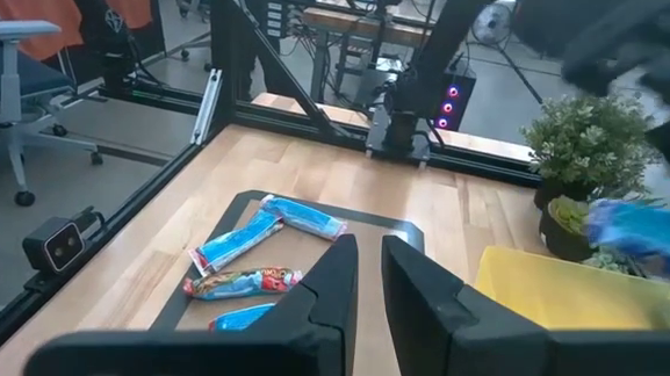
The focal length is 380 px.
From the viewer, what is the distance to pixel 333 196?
0.630m

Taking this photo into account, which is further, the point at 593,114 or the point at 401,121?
the point at 401,121

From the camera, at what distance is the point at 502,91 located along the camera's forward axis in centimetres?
417.2

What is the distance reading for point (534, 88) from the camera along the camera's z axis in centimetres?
423.8

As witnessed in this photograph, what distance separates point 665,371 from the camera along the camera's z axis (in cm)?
3.3

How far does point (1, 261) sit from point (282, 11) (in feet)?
6.098

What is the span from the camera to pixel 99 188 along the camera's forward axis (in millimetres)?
1850

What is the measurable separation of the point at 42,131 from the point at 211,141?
203.0 centimetres

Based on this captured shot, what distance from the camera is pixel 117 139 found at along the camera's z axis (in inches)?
88.79

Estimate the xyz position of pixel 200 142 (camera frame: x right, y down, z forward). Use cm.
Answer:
(-25.3, -8.6, 70.1)

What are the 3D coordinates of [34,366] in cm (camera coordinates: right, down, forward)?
(-2.8, 1.7, 3.5)

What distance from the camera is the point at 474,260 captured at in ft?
1.788

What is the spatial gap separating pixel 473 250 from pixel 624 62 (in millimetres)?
427

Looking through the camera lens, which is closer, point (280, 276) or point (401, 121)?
point (280, 276)

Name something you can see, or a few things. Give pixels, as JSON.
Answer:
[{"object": "blue bar", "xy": [652, 237]}]

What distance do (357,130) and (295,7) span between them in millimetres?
1697

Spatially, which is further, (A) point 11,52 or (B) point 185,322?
(A) point 11,52

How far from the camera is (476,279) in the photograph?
1.687 ft
